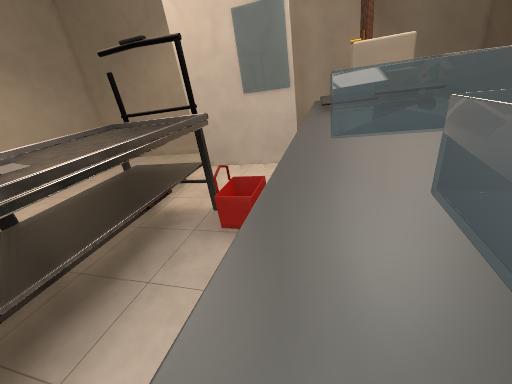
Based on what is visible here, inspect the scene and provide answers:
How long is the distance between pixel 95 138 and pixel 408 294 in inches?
87.53

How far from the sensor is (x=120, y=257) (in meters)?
1.87

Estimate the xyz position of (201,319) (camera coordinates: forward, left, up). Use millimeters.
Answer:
(299, 67, -158)

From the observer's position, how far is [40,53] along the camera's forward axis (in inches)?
151.52

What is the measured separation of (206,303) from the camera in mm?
320

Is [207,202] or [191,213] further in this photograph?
[207,202]

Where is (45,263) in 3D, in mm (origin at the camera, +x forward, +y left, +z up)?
(1072, 935, -318)

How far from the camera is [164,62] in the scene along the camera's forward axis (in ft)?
12.95

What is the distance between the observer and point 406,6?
9.338 ft

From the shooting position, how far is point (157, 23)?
3709 mm

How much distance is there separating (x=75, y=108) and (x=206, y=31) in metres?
3.08

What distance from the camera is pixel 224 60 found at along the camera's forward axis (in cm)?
297.1

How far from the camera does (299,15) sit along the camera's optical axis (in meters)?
3.17

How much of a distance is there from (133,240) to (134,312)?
0.83m

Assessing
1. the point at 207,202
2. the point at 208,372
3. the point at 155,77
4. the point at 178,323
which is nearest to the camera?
the point at 208,372

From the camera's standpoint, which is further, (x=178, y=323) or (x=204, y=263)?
(x=204, y=263)

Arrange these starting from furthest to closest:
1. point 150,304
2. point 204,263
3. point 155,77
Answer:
point 155,77 → point 204,263 → point 150,304

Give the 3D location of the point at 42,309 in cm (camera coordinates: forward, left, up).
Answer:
(148.7, 131.6, -72.4)

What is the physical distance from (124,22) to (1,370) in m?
4.54

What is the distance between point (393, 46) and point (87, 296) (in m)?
2.81

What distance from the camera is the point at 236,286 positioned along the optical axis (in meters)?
0.34

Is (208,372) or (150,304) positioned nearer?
(208,372)

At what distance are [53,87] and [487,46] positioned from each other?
20.124 feet
